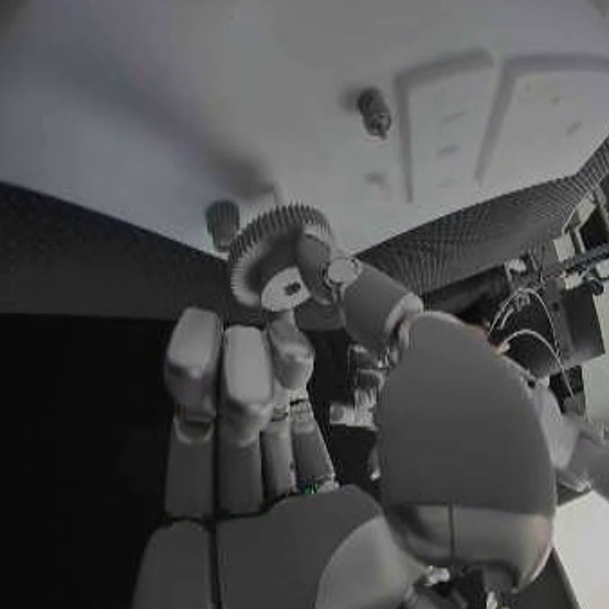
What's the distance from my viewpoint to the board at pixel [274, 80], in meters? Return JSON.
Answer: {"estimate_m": 0.09}
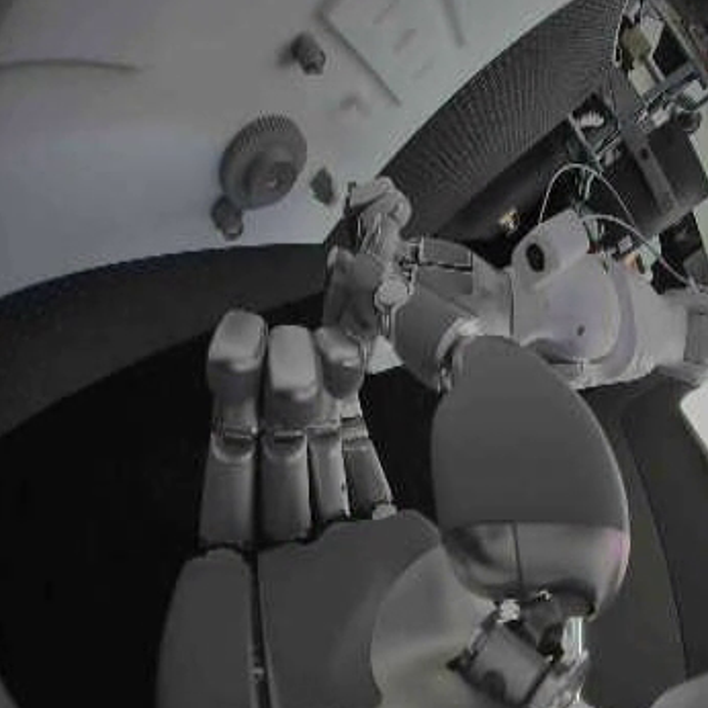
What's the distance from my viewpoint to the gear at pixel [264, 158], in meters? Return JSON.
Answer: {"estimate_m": 0.15}
